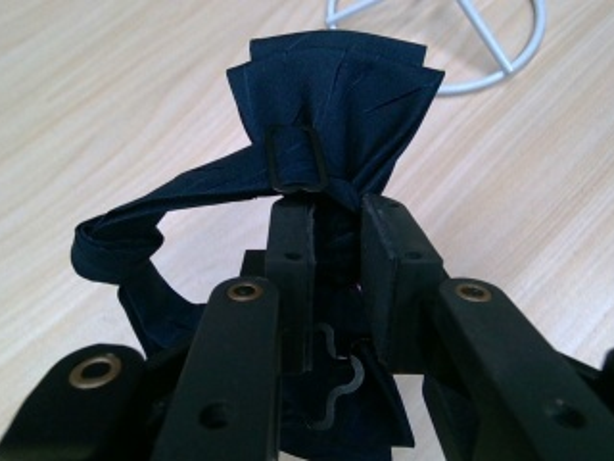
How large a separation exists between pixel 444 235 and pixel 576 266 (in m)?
0.07

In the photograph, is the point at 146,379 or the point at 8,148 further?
the point at 8,148

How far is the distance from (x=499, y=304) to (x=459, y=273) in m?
0.14

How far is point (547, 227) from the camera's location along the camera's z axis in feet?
0.69

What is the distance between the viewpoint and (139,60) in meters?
0.28

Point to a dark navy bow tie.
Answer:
(332, 106)

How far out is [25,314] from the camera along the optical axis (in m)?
0.22

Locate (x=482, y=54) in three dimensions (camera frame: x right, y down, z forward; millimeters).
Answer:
(108, -108, 256)

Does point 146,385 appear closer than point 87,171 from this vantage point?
Yes

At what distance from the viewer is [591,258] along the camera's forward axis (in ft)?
0.67

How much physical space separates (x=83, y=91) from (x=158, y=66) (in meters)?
0.05

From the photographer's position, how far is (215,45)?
276 mm

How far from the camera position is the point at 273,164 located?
4.26 inches

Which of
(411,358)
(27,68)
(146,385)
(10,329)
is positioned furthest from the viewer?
(27,68)

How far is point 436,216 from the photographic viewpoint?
8.60 inches

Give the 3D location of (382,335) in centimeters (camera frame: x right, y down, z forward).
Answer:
(1.6, 2.2, 8.7)

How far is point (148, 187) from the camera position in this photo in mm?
239

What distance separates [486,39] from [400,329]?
0.741ft
